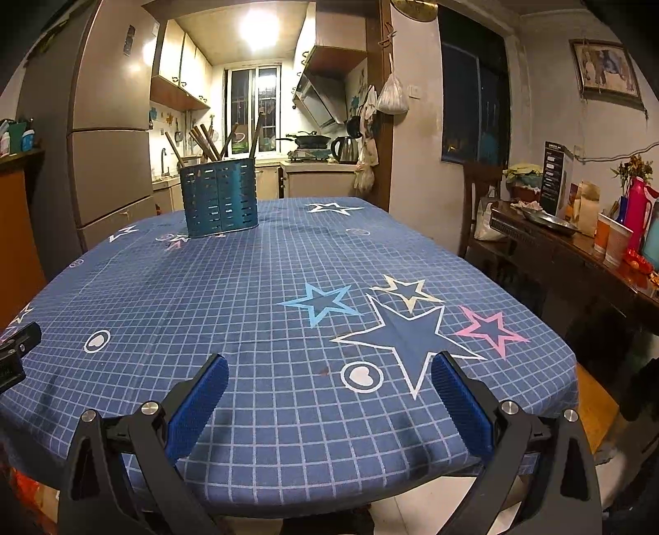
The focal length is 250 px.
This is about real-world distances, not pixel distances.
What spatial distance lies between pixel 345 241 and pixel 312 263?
3.75 inches

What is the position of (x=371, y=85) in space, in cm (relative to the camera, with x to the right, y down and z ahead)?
(26.3, -118.6, 119.2)

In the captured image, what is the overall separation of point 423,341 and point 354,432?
98 millimetres

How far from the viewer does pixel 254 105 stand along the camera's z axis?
2765 mm

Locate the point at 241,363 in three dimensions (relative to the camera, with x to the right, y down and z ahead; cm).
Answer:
(-6.3, 6.0, 17.0)

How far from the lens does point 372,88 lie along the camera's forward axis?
3.881 feet

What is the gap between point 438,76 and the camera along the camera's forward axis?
1082 millimetres

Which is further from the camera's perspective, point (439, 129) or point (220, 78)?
point (220, 78)

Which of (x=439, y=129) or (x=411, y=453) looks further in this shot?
(x=439, y=129)

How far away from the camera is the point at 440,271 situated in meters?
0.30

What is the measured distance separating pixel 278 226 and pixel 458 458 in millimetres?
460

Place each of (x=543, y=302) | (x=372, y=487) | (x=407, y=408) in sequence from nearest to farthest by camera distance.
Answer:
(x=372, y=487), (x=407, y=408), (x=543, y=302)

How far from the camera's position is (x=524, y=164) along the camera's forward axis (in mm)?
1335

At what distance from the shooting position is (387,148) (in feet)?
4.23

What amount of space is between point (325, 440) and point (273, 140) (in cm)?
368.5

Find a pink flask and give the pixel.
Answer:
(636,214)

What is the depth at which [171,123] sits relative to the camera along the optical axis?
2134mm

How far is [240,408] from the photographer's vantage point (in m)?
0.13
